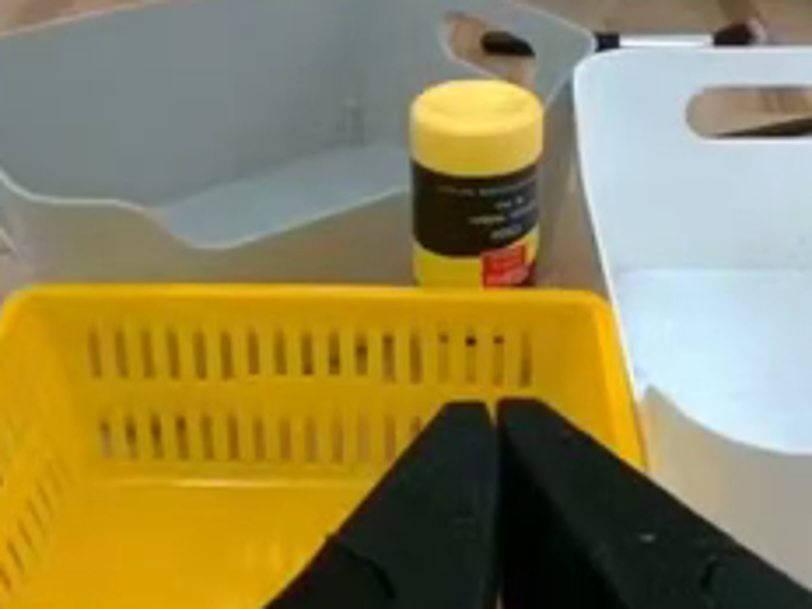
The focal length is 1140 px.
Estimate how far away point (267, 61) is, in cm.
44.9
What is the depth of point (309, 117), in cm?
47.1
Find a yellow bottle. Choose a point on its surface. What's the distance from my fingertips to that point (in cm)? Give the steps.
Where the fingertips would meet: pixel (508, 458), depth ~ 11.0 cm
Yellow bottle: pixel (474, 183), depth ~ 28.3 cm
Ahead = object depth - fingertip depth = 28.3 - 11.0 = 17.3 cm
Right of the fingertips ~ 0.8 cm
Down from the fingertips ~ -3.8 cm
Straight-line distance = sqrt(ahead**2 + right**2 + down**2) = sqrt(17.3**2 + 0.8**2 + (-3.8)**2) = 17.7 cm
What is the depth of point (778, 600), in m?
0.067
